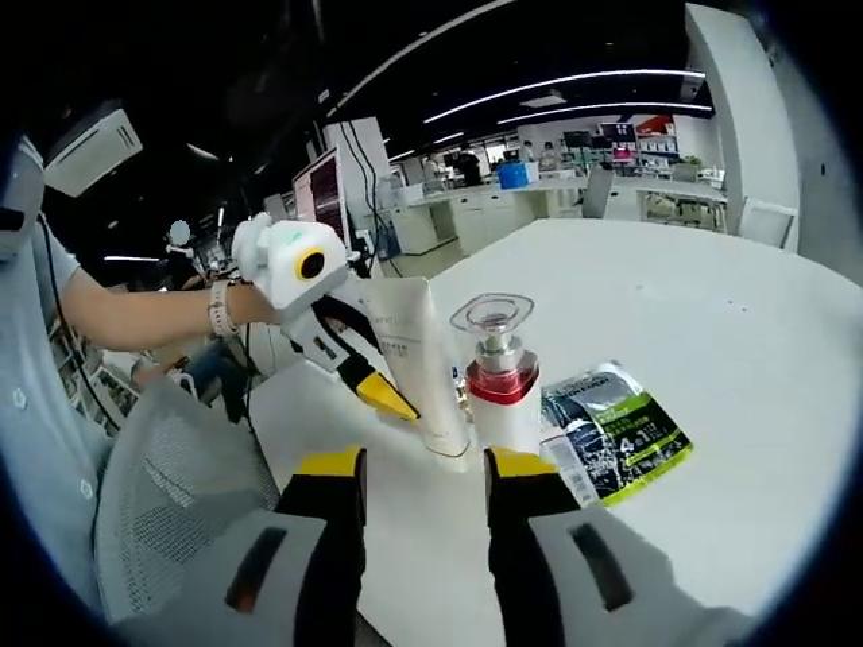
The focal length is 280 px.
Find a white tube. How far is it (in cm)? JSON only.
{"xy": [414, 344], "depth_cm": 17.3}
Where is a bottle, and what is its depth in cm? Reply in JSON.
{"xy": [504, 370], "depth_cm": 14.7}
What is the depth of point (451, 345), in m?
0.428
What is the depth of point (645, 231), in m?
0.665
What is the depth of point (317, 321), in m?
0.225
